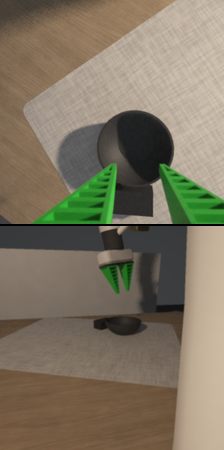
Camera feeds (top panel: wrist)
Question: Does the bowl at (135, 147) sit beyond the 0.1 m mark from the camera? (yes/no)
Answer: Yes.

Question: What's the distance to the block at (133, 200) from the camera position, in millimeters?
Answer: 231 mm.

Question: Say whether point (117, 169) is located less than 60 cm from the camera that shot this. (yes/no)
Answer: Yes.

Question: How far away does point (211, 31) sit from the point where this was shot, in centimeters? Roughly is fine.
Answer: 23 cm.

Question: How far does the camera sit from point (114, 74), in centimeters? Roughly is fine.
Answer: 26 cm.

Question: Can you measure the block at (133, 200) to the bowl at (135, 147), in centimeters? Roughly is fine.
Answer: 8 cm.

